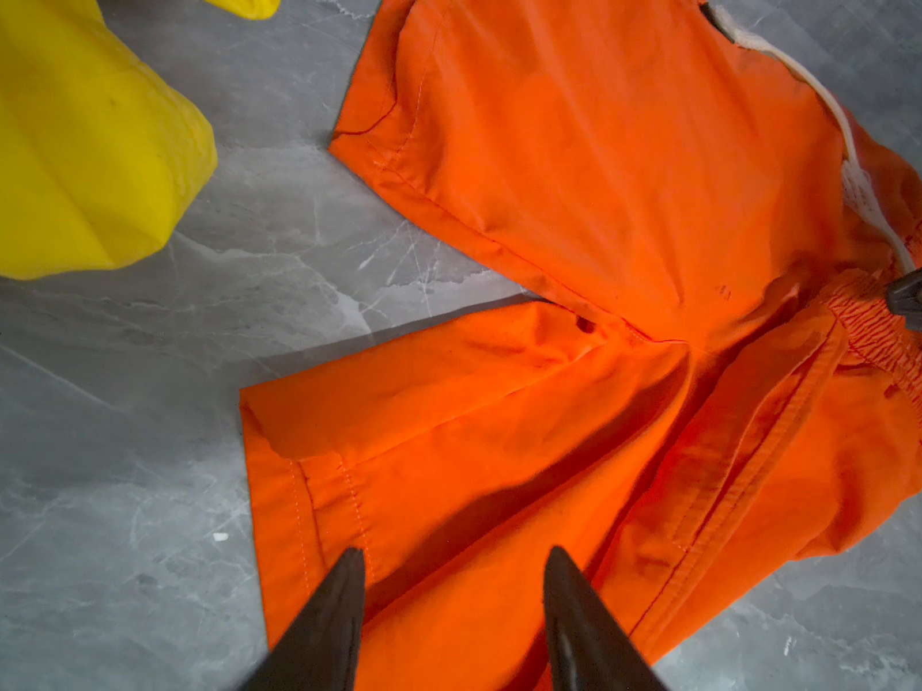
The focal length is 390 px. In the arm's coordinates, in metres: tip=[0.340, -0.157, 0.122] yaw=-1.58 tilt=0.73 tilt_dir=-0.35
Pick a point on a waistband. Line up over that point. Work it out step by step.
Waistband: at (907, 353)
Going straight down, the gripper lands at: (390, 503)
Gap right in the picture ≈ 0.350 m
Gap up in the picture ≈ 0.084 m
Picture right, in the arm's axes = (cos(yaw), sin(yaw)) = (cos(-1.58), sin(-1.58)) = (-0.009, -1.000)
Picture up, in the arm's axes = (-sin(yaw), cos(yaw)) = (1.000, -0.009)
Move = gap right · picture right + gap up · picture up = 0.350 · (-0.009, -1.000) + 0.084 · (1.000, -0.009) = (0.081, -0.351) m
Target = tip + move = (0.340, -0.157) + (0.081, -0.351) = (0.421, -0.508) m
Length of the move = √(0.081² + (-0.351)²) = 0.360 m
Lined up before the move (within 0.02 m)? 0.360 ≥ 0.02, so no
